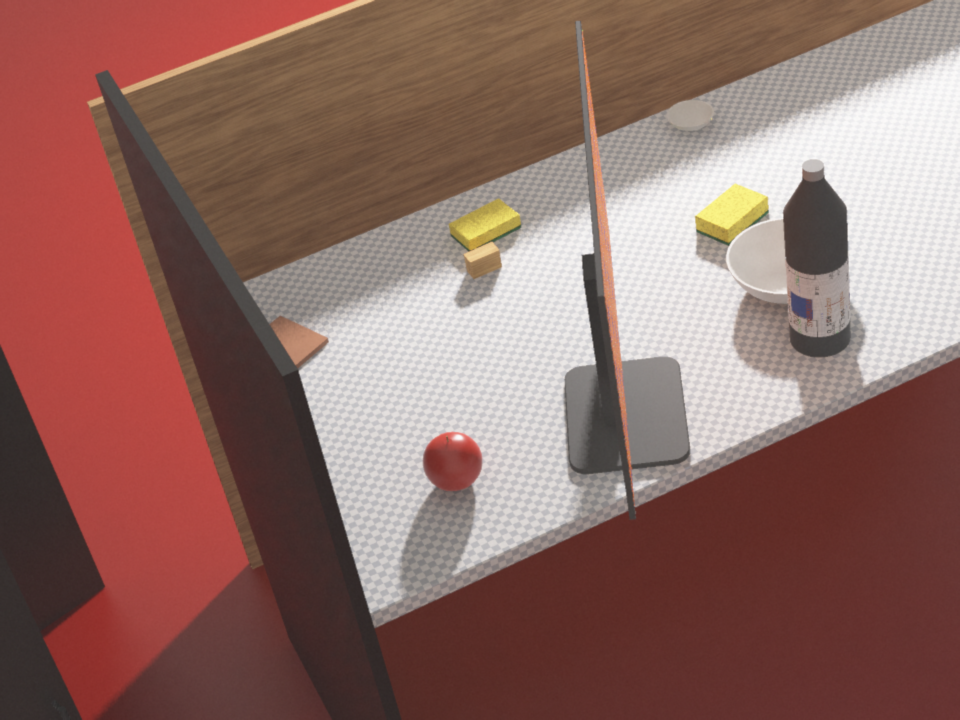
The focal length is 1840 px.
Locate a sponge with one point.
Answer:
(485,225)

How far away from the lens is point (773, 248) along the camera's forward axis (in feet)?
9.279

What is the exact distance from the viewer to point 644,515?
11.912 ft

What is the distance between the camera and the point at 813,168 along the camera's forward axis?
248.0 centimetres

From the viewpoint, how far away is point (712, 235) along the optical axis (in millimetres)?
2891

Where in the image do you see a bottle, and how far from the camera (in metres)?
[817, 265], 2.544 metres

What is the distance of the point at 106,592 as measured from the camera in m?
3.700

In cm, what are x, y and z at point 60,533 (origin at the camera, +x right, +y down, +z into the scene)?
(-81.5, 33.7, 356.8)

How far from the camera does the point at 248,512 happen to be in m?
3.248

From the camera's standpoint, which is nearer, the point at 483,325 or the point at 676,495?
the point at 483,325

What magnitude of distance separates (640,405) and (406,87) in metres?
0.864

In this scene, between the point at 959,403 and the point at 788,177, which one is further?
the point at 959,403

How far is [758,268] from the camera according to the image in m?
2.814

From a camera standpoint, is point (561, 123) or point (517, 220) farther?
point (561, 123)

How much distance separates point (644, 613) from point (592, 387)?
901 mm

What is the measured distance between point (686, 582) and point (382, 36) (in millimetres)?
1179

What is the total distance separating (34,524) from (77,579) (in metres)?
0.189

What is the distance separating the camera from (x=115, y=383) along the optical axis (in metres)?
4.189

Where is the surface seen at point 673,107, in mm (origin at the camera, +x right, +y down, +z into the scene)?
(332, -433, 3149)
